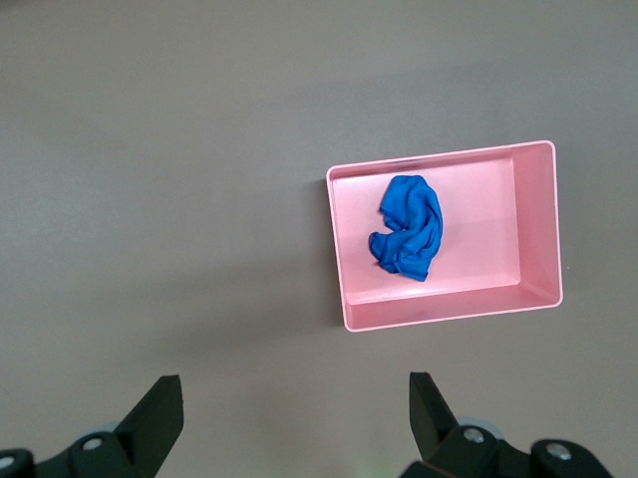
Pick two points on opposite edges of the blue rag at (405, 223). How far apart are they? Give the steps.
Real size ≈ 9.2 cm
Edge pixels: (385, 217), (440, 236)
Size in the image = √((440 - 385)² + (236 - 217)²) = 58 px
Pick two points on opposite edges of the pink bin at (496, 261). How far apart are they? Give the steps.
Real size ≈ 33.3 cm
Edge pixels: (336, 249), (558, 223)
Size in the image = √((558 - 336)² + (249 - 223)²) = 224 px
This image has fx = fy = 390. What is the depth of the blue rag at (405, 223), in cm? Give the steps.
Distance = focal length × real size / size in the image = 390 × 9.2 / 58 = 61.9 cm
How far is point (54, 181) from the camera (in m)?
0.62
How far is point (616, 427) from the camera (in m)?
0.68
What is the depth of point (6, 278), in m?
0.64
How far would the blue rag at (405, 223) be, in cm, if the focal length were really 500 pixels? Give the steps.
Distance = focal length × real size / size in the image = 500 × 9.2 / 58 = 79.3 cm
